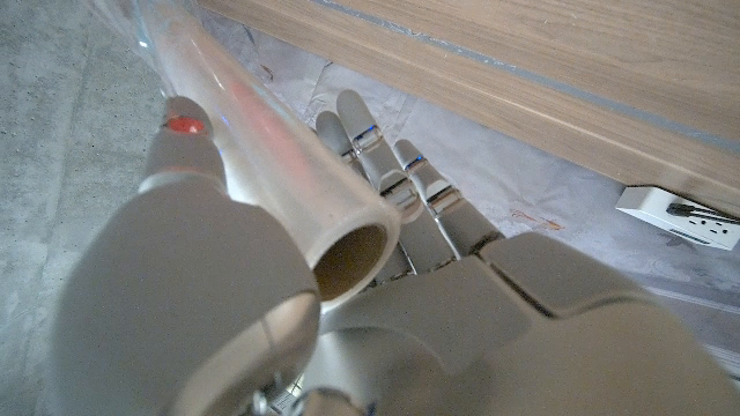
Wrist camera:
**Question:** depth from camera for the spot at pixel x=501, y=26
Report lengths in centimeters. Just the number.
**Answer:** 26.2

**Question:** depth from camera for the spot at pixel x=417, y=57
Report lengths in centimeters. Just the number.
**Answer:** 41.3

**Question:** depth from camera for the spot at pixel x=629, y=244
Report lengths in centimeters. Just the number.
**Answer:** 52.1

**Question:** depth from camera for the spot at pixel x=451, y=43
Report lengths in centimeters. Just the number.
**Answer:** 33.4

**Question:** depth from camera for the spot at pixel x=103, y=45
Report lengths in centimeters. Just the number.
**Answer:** 72.5

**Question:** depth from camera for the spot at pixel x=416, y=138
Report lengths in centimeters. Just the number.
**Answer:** 61.5

